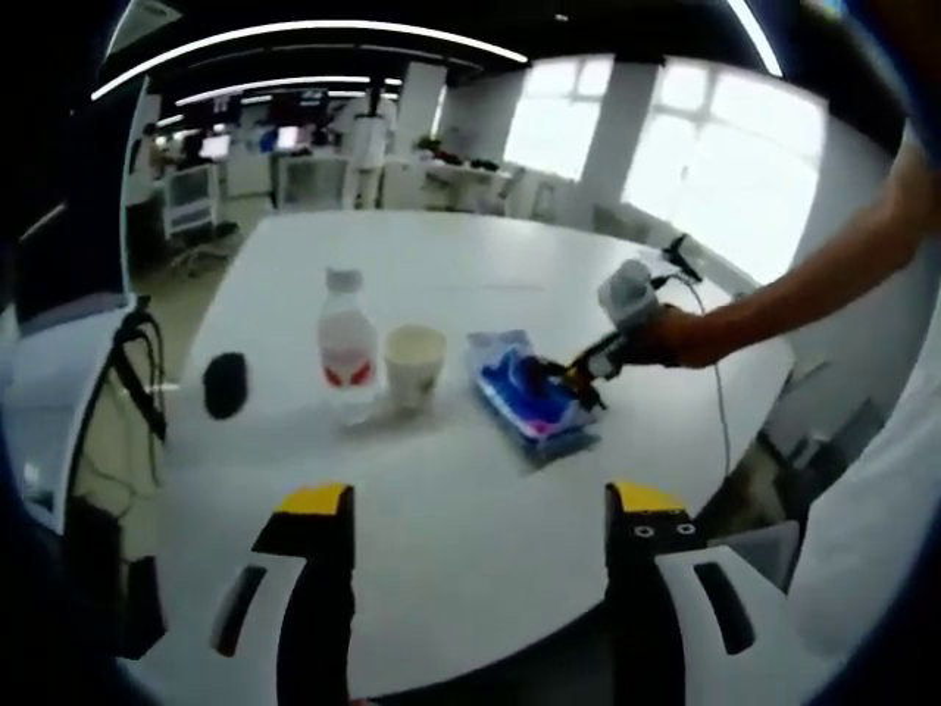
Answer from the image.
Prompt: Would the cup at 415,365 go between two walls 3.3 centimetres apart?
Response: no

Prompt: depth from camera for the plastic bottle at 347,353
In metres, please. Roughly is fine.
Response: about 0.25 metres

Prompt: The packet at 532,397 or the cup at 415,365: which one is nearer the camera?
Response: the cup

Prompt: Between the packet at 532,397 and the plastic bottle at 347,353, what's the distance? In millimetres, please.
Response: about 226 millimetres

